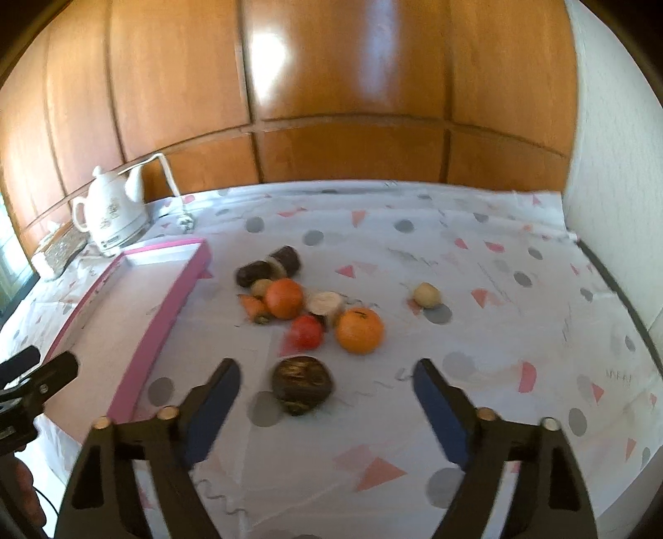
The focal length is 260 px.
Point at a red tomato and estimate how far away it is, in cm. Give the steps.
Location: (307, 333)
Endpoints: (288, 332), (323, 332)
Size in the image = 323 - 288 = 35 px
Physical size: about 3.0 cm
Distance = focal length * physical size / size in the image = 260 * 3.0 / 35 = 22.3 cm
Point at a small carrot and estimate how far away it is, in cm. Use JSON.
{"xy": [256, 309], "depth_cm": 23.6}
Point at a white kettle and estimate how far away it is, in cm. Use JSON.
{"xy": [114, 205], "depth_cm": 35.8}
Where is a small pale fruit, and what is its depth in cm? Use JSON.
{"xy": [427, 296], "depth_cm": 24.3}
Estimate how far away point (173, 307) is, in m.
0.24
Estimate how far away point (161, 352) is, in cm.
21.2
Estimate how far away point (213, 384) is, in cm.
8.6
